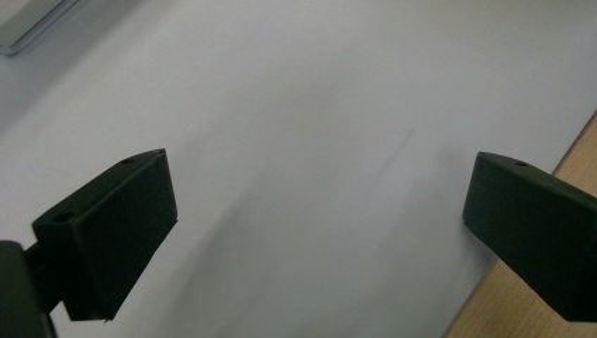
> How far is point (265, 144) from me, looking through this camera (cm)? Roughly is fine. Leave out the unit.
12
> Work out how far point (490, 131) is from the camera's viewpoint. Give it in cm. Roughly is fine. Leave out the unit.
11
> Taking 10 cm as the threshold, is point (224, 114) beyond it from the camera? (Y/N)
Y
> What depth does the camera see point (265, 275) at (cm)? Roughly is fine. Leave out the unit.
11
